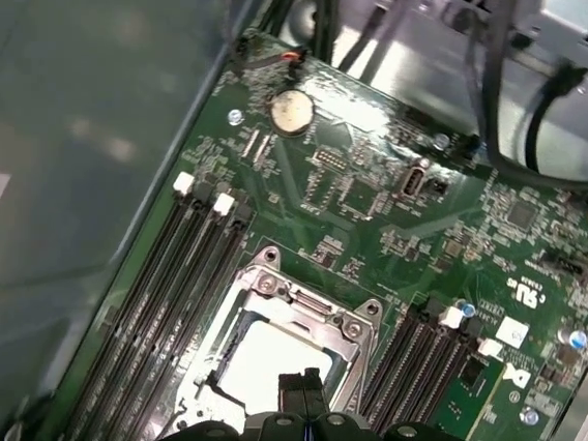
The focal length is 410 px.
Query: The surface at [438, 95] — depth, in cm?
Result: Roughly 21.8 cm
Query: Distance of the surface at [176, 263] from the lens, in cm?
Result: Roughly 19.4 cm
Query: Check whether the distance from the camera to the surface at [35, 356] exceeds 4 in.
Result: Yep
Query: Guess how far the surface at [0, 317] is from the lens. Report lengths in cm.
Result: Roughly 12.3 cm
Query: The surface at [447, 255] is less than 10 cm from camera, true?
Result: Nope
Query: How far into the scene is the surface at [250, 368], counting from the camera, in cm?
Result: Roughly 19.0 cm
